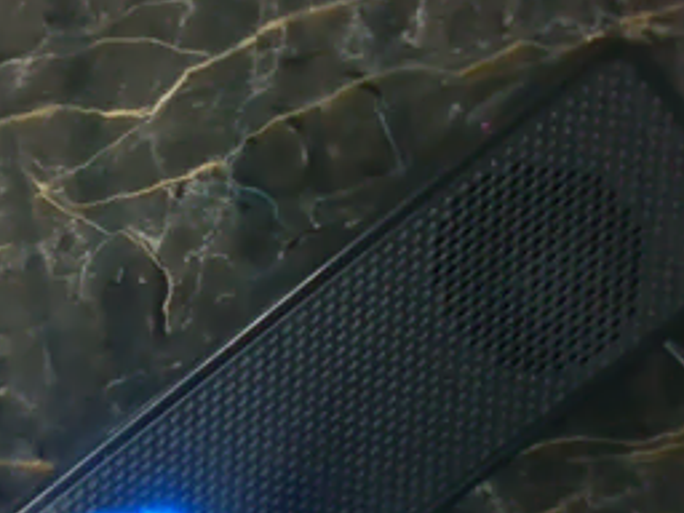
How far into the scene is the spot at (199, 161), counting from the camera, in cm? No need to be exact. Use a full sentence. The estimated depth of the spot at (199, 161) from the camera is 31 cm.
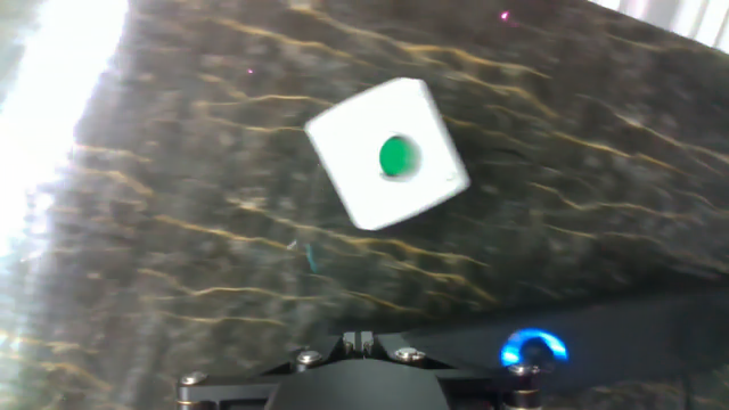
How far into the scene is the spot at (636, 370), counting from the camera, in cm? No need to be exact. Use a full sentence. The estimated depth of the spot at (636, 370) from the camera is 35 cm.
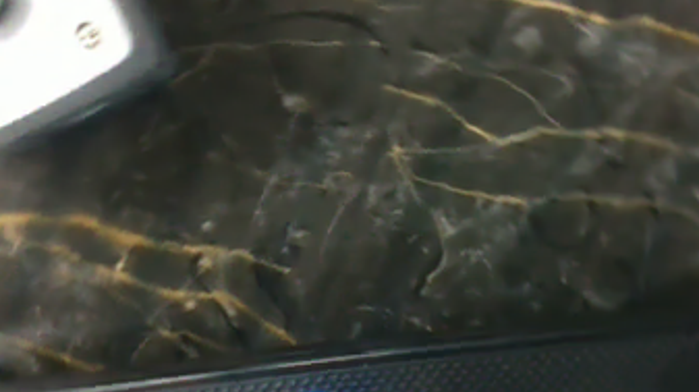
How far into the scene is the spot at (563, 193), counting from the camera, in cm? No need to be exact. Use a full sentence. The estimated depth of the spot at (563, 193) from the camera is 32 cm.
